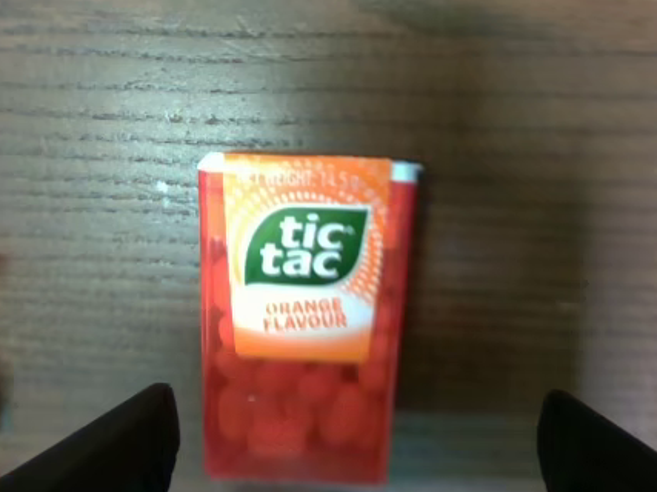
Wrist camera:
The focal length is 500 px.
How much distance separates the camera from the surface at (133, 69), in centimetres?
9.4 centimeters
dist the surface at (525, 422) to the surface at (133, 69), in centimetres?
10.7 centimeters
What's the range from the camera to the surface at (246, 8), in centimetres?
9.1 centimeters
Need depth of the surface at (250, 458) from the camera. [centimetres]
9.4 centimeters
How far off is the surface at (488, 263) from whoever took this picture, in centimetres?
10.0 centimeters
